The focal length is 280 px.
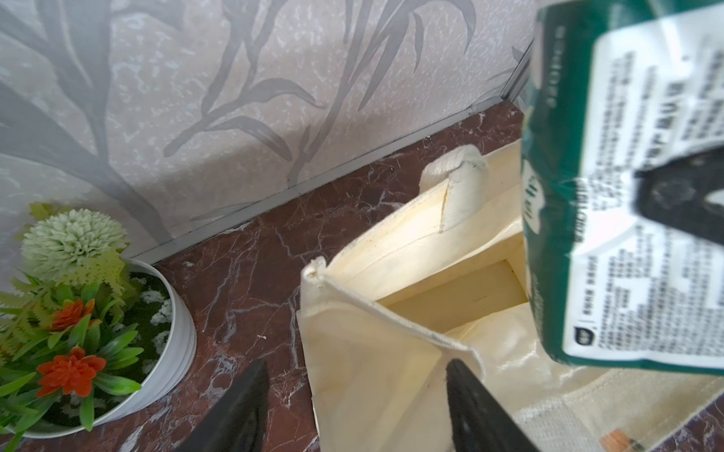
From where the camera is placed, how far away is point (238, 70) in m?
0.297

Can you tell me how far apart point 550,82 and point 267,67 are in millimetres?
307

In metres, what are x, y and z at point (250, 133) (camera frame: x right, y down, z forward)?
(-0.148, -0.115, 0.365)

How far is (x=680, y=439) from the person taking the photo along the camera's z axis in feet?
1.227

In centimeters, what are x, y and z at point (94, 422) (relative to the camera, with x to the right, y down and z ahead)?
(-19.6, 13.5, 20.7)

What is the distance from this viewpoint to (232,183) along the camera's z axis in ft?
1.342

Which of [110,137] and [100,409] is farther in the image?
[110,137]

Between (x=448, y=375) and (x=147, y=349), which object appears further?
(x=147, y=349)

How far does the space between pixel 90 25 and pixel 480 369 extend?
332mm

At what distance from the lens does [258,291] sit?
15.05 inches

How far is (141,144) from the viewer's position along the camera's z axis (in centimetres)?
29.3

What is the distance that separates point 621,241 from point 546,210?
0.026m

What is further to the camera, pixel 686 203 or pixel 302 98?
pixel 302 98

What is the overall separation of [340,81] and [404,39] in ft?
0.375

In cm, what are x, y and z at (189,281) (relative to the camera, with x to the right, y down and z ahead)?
(-23.1, 7.0, 37.5)

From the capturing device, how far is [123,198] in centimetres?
32.6

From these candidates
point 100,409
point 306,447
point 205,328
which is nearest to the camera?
point 100,409

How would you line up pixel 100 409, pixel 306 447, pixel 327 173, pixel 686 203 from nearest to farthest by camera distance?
pixel 686 203 → pixel 100 409 → pixel 306 447 → pixel 327 173

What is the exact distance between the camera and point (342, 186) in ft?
1.594

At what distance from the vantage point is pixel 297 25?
0.298 meters

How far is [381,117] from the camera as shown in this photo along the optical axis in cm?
50.4

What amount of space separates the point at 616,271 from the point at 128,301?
0.355 metres

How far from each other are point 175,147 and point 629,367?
410 mm
